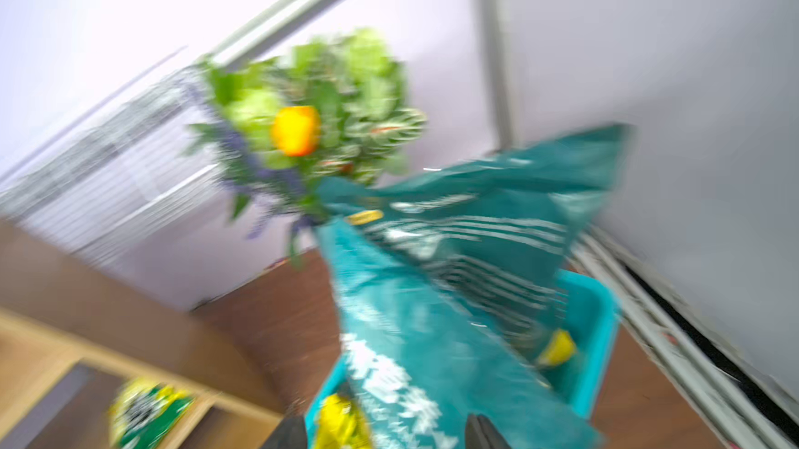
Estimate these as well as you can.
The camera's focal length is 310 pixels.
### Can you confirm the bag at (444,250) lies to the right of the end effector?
yes

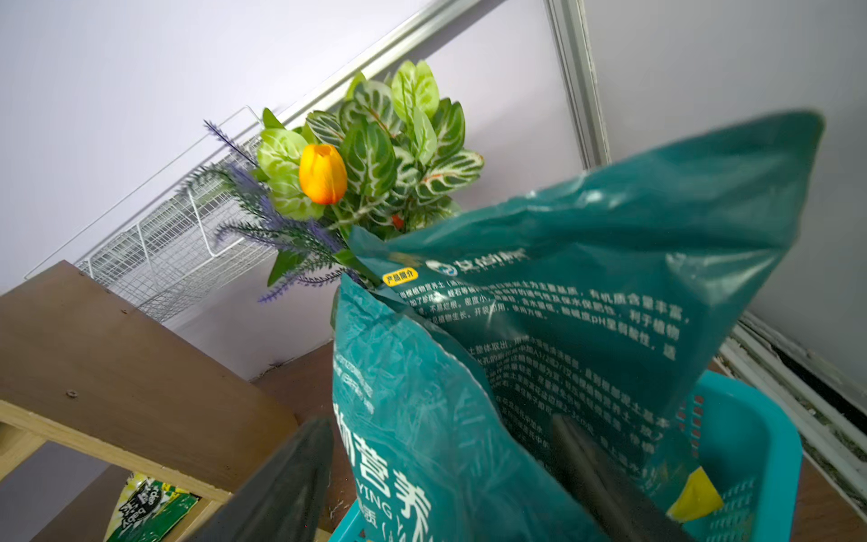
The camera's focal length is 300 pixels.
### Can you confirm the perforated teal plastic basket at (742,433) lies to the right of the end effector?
yes

